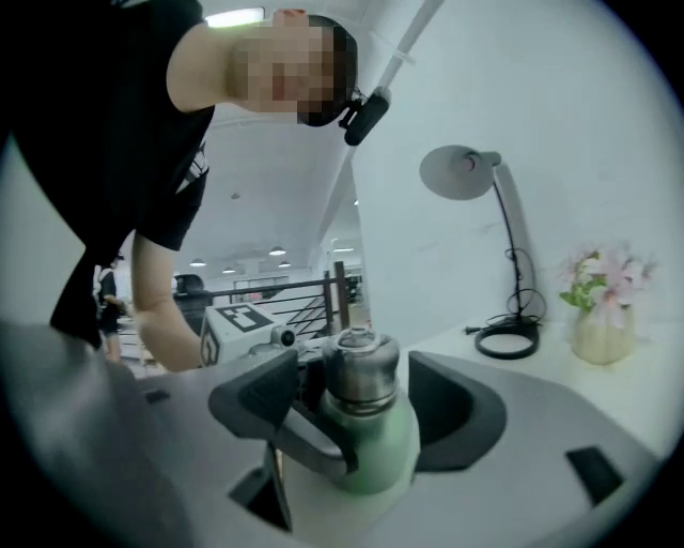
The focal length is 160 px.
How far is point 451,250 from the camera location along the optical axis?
0.55 m

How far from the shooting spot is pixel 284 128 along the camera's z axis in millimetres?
1628

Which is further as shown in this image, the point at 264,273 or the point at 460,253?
the point at 264,273

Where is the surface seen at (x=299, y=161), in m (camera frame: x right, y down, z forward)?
(-0.793, -1.813, 2.231)

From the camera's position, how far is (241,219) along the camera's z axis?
338.2 centimetres

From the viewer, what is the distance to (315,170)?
2505 mm

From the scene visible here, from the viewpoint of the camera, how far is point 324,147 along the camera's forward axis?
2041 millimetres

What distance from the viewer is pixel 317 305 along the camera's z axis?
8.910ft

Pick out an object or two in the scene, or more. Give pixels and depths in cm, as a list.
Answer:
- lid [362, 376]: 8.6 cm

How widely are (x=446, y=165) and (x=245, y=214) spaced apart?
13.620 feet

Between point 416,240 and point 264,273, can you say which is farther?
point 264,273

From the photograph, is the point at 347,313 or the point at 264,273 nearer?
the point at 347,313

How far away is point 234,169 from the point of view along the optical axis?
80.19 inches

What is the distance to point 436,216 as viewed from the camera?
59.9 cm

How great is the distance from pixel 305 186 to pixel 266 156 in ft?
3.23

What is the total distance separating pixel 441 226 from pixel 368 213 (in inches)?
27.90

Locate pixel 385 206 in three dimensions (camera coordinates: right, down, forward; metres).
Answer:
(0.228, -0.425, 0.957)

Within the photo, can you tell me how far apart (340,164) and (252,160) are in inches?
62.42
